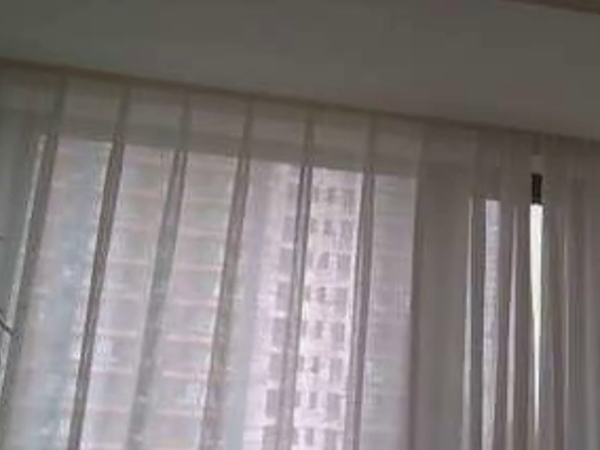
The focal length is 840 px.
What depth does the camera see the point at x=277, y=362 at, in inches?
94.5
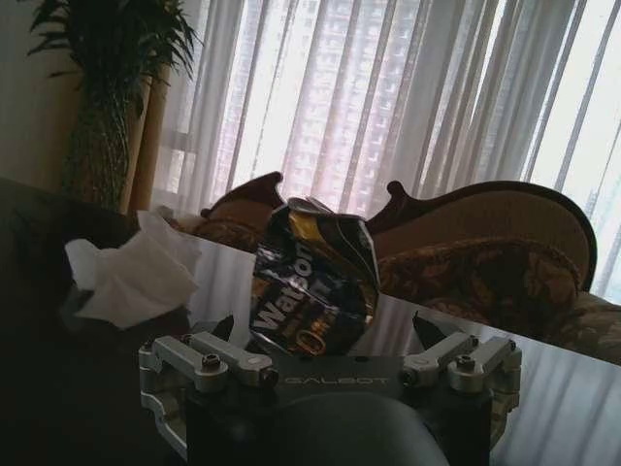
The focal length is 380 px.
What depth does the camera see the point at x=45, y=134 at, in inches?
93.6
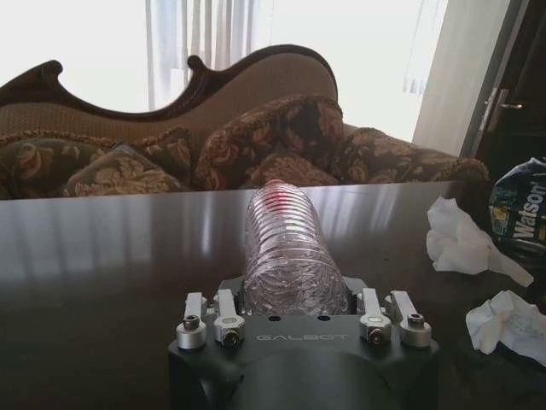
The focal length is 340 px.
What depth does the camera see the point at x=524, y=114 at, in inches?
73.0
